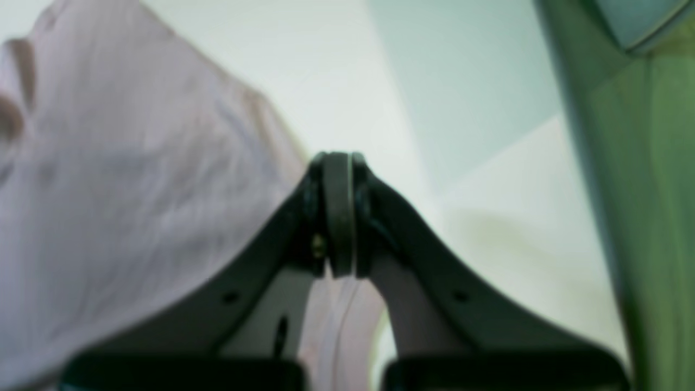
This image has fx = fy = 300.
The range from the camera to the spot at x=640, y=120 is 8.2 inches.
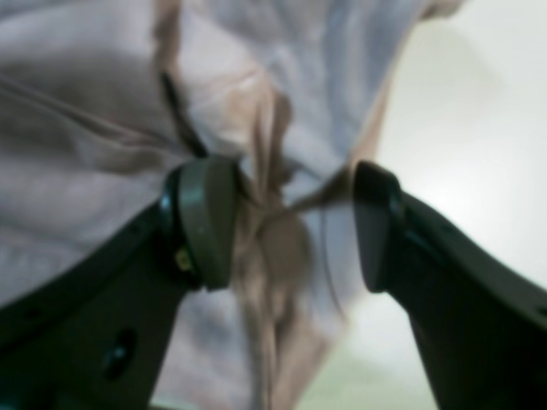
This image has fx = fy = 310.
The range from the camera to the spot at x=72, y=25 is 4.0 inches.
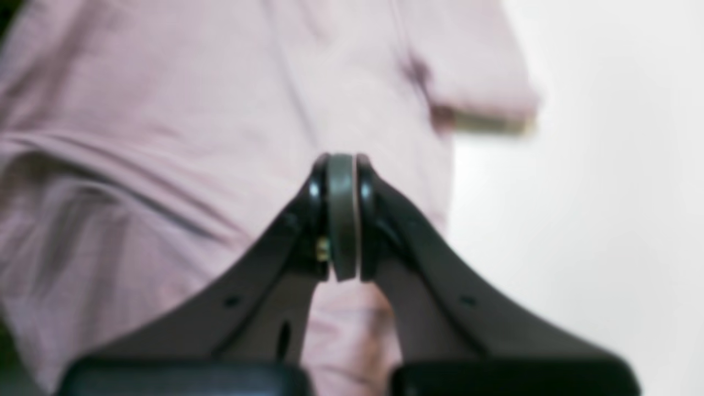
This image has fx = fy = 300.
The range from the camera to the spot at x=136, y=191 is 7.8 inches.
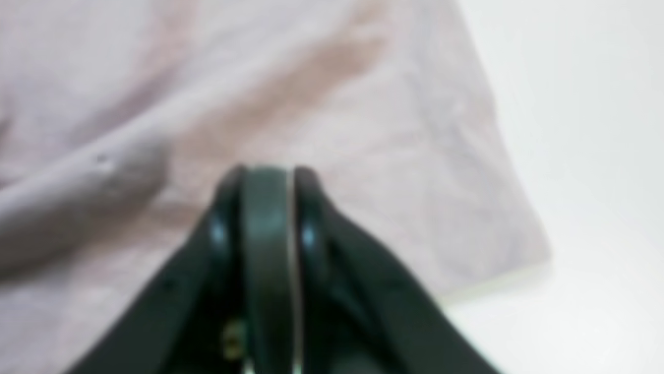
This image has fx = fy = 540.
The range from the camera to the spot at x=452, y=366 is 2.7 inches.
